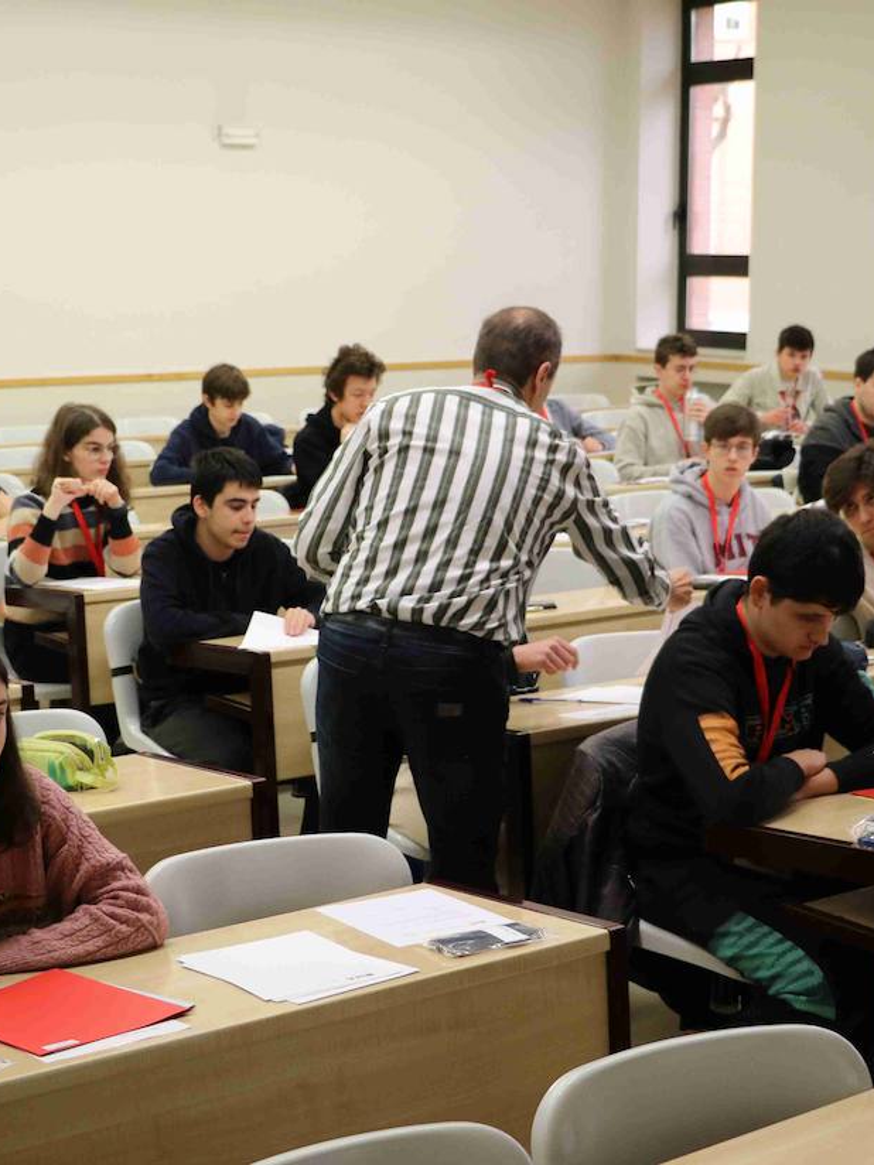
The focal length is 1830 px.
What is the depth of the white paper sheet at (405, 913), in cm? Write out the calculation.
Opposite edges: (319, 909), (513, 921)
Real span: about 30.0 cm
Span in the image = sqrt((513 - 319)^2 + (921 - 909)^2) = 194 px
Depth = focal length * real span / span in the image = 1830 * 30.0 / 194 = 283.0 cm
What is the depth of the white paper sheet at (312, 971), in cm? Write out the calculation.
Opposite edges: (178, 957), (417, 971)
Real span: about 33.9 cm
Span in the image = sqrt((417 - 178)^2 + (971 - 957)^2) = 239 px
Depth = focal length * real span / span in the image = 1830 * 33.9 / 239 = 259.6 cm
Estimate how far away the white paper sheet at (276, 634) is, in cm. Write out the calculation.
Opposite edges: (246, 629), (315, 644)
Real span: about 19.0 cm
Span in the image = sqrt((315 - 246)^2 + (644 - 629)^2) = 71 px
Depth = focal length * real span / span in the image = 1830 * 19.0 / 71 = 489.7 cm
